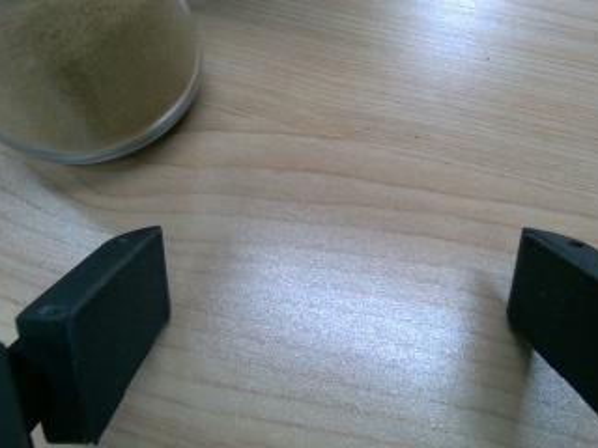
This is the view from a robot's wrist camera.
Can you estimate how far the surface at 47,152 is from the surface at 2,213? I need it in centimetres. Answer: It comes to 2.4cm.
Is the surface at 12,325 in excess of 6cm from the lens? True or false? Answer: True
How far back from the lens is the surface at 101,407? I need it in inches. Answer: The surface at 101,407 sits about 2.4in away.
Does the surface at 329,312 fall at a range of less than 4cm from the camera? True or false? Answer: False
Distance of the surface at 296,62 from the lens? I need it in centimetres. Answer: 14.2cm.
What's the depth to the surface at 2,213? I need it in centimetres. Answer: The surface at 2,213 sits about 11.5cm away.
